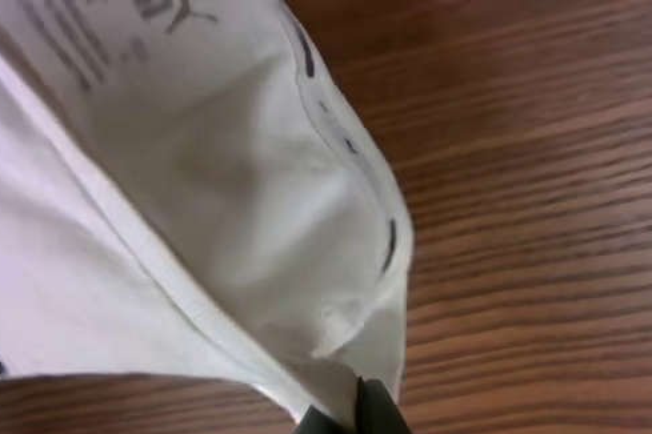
fingertip offset to the white fabric at pixel (191, 200): Left: 5.9 cm / up: 2.1 cm / forward: 7.0 cm.
